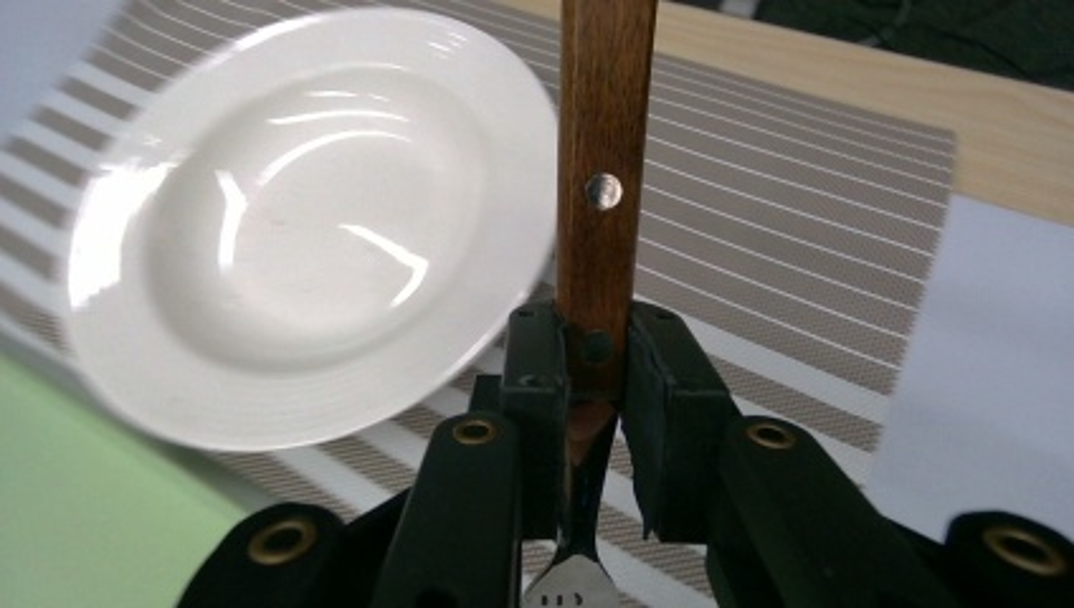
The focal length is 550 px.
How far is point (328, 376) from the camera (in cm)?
20.0
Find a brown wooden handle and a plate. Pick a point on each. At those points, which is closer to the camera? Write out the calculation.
Brown wooden handle: at (624, 57), depth: about 7.2 cm
Plate: at (315, 229), depth: about 25.2 cm
Comparison: 7.2 < 25.2
Answer: brown wooden handle
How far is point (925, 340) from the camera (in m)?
0.203
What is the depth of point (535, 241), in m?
0.201
